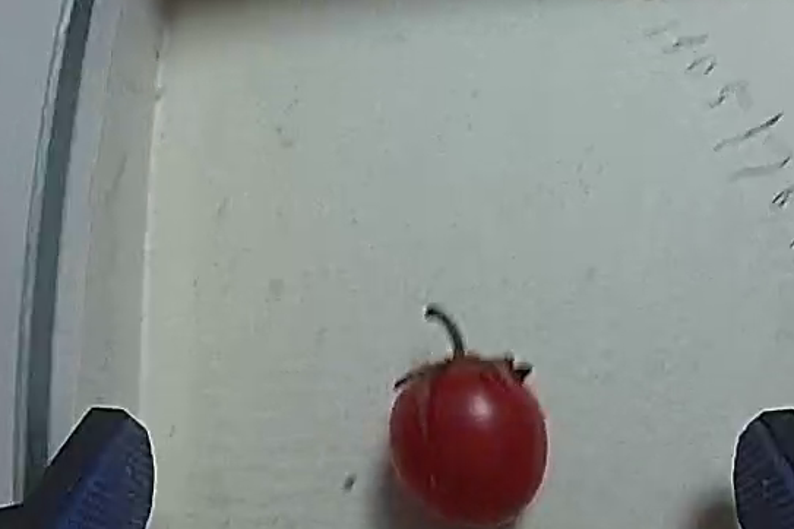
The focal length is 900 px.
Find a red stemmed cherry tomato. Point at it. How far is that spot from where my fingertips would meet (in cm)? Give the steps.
Where the fingertips would meet: at (440, 412), depth ≈ 13.1 cm
Red stemmed cherry tomato: at (470, 430), depth ≈ 11.8 cm
Forward = object depth − fingertip depth = 11.8 − 13.1 = -1.3 cm
Right of the fingertips ≈ 0.4 cm
Down from the fingertips ≈ -0.1 cm
Distance = √(forward² + right² + down²) = √((-1.3)² + 0.4² + (-0.1)²) = 1.4 cm
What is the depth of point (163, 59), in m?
0.163
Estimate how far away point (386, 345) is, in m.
0.141
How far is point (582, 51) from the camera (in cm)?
15.6
